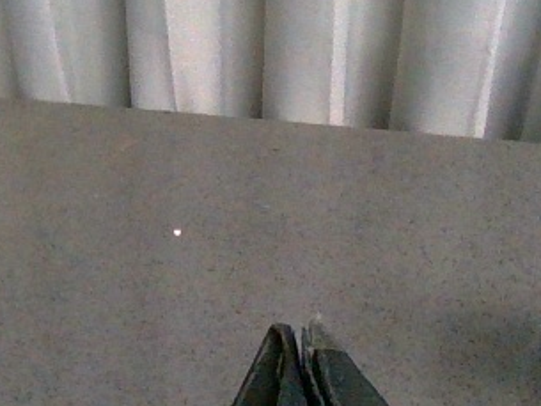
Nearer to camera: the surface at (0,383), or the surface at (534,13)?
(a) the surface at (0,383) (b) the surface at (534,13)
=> a
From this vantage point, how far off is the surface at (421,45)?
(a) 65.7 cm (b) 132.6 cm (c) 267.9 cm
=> a
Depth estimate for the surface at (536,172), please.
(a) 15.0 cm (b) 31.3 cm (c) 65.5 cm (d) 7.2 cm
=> c
